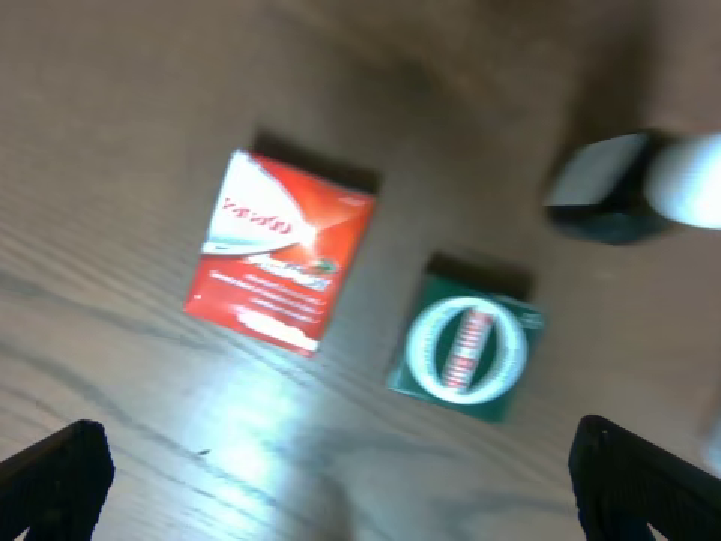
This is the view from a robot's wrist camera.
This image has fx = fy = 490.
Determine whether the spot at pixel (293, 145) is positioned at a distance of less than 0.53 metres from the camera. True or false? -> True.
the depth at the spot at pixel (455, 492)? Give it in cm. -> About 28.7 centimetres.
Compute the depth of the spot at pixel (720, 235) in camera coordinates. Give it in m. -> About 0.269 metres.
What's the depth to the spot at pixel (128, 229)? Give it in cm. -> About 26.6 centimetres.
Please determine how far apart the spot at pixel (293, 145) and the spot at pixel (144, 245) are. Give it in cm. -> About 10.1 centimetres.
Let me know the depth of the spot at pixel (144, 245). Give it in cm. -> About 26.7 centimetres.
